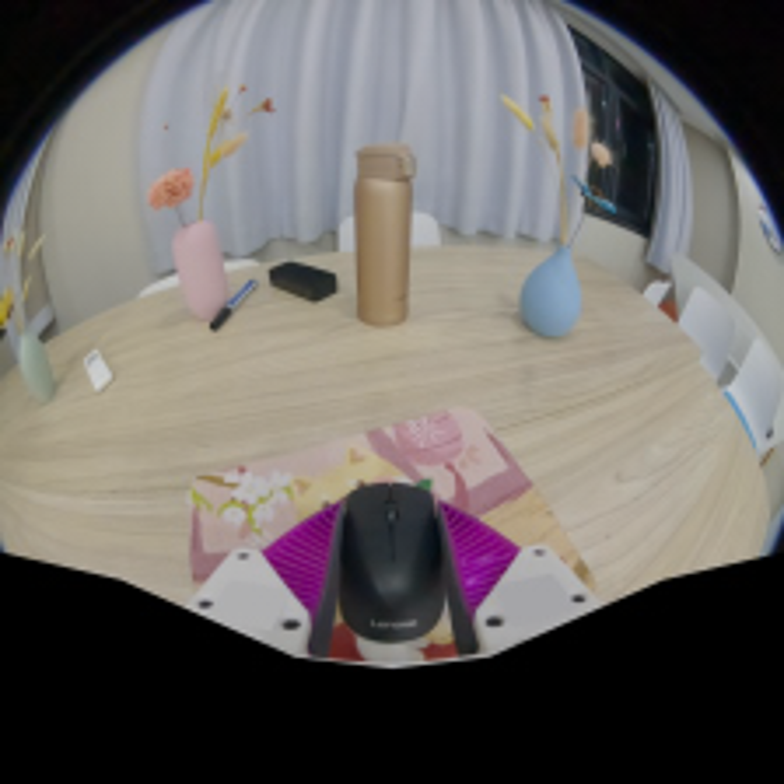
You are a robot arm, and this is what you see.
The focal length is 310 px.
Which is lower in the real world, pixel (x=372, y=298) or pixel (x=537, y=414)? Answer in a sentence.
Pixel (x=537, y=414) is lower.
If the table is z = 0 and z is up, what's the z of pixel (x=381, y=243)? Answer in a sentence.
It's 4.2 inches up.
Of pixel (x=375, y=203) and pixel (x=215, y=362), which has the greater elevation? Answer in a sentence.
It's pixel (x=375, y=203).
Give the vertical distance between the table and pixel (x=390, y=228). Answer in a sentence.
It's 4.9 inches up.
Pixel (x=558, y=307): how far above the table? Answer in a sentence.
Its height is 2.2 inches.
